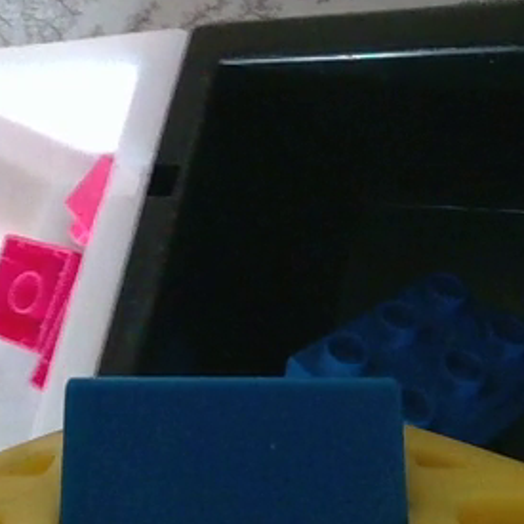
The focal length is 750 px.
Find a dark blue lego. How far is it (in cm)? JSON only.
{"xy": [235, 505], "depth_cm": 6.6}
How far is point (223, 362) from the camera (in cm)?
15.1
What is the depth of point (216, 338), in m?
0.148
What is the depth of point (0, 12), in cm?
33.6
